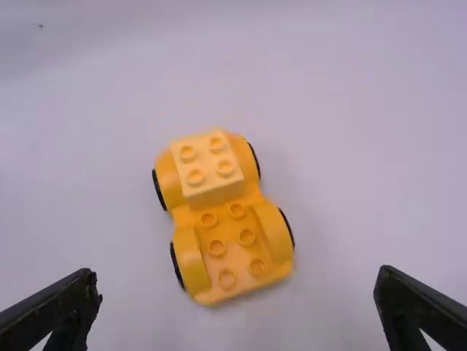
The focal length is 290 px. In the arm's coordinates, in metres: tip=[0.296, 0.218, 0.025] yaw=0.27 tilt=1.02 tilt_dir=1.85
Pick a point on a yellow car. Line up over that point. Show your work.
Yellow car: pixel (232, 245)
Where the gripper would land: (239, 311)
Error right in the image: about -0.004 m
Error up in the image: about 0.028 m
Image right, in the arm's axes = (cos(yaw), sin(yaw)) = (cos(0.27), sin(0.27)) = (0.964, 0.267)
Image up, in the arm's axes = (-sin(yaw), cos(yaw)) = (-0.267, 0.964)
Move = error right * image right + error up * image up = -0.004 * (0.964, 0.267) + 0.028 * (-0.267, 0.964) = (-0.011, 0.026) m
Goal = tip + move = (0.296, 0.218) + (-0.011, 0.026) = (0.285, 0.244) m
Distance to move = sqrt((-0.011)^2 + 0.026^2) = 0.028 m
Already lined up (within 0.02 m)? 0.028 >= 0.02, so no
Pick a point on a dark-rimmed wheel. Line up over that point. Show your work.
Dark-rimmed wheel: pixel (155, 175)
Where the gripper would land: (239, 311)
Error right in the image: about -0.047 m
Error up in the image: about 0.067 m
Image right, in the arm's axes = (cos(yaw), sin(yaw)) = (cos(0.27), sin(0.27)) = (0.964, 0.267)
Image up, in the arm's axes = (-sin(yaw), cos(yaw)) = (-0.267, 0.964)
Move = error right * image right + error up * image up = -0.047 * (0.964, 0.267) + 0.067 * (-0.267, 0.964) = (-0.063, 0.052) m
Goal = tip + move = (0.296, 0.218) + (-0.063, 0.052) = (0.233, 0.270) m
Distance to move = sqrt((-0.063)^2 + 0.052^2) = 0.082 m
Already lined up (within 0.02 m)? 0.082 >= 0.02, so no
